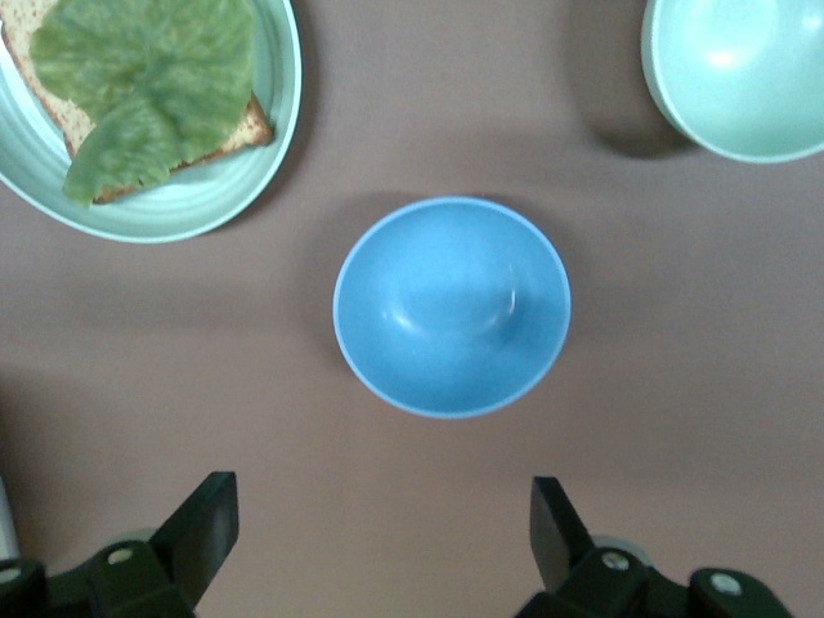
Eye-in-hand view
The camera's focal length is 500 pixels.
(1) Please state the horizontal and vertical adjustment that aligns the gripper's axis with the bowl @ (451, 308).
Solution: 3.3cm to the right, 5.1cm up
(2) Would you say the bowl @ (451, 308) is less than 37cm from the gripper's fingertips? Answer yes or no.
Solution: Yes
